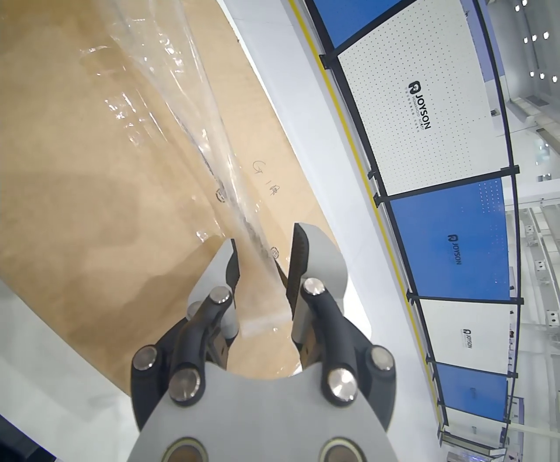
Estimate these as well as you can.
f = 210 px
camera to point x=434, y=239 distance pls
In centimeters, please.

The depth is 221.5 cm.

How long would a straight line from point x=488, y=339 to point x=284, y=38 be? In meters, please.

3.840 m

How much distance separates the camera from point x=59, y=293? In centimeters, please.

Its depth is about 10.0 cm.

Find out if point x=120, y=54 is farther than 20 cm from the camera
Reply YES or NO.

NO

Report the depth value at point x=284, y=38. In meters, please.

It's about 1.577 m away.

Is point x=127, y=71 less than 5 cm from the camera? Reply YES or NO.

NO

